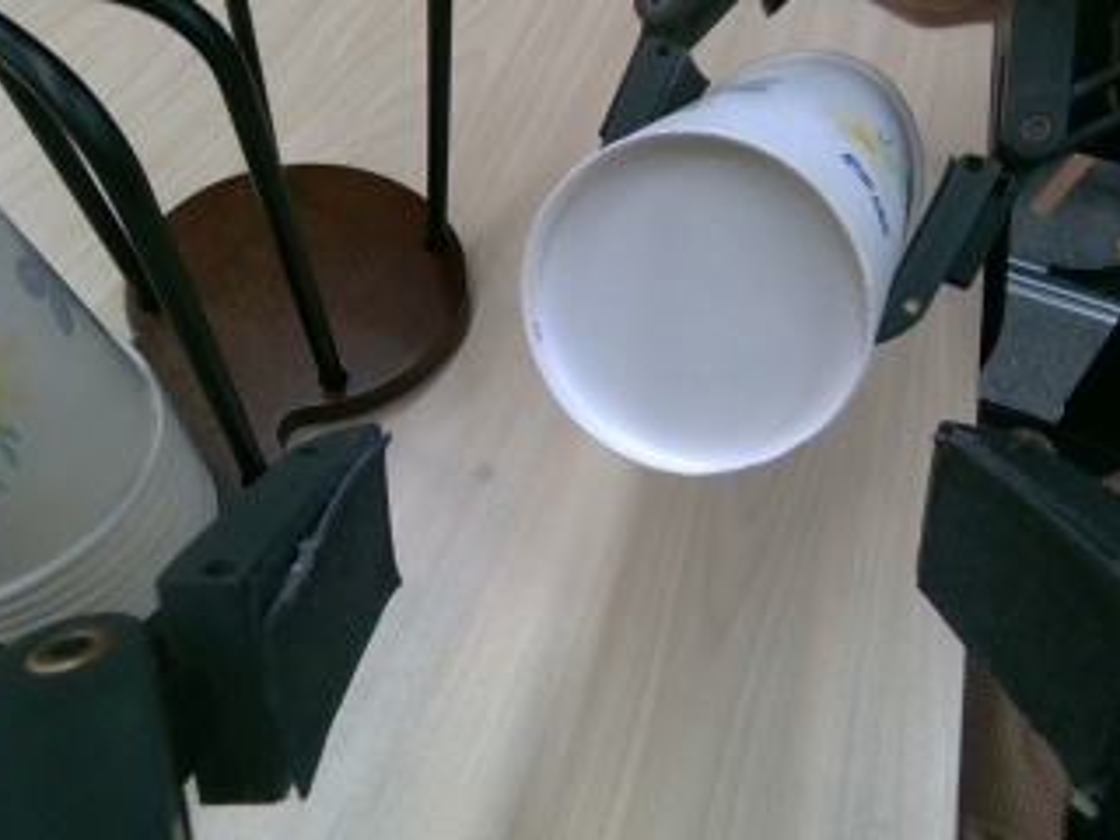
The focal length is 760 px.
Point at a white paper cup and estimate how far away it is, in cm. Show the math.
Pixel: (715, 243)
Endpoints: (658, 123), (826, 421)
Apparent span = √((826 - 658)² + (421 - 123)²) = 342 px
Real span ≈ 4.8 cm
Distance = focal length × real span / apparent span = 760 × 4.8 / 342 = 10.7 cm
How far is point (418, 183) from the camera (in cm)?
29.6
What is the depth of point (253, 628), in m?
0.064
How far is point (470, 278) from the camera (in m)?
0.272
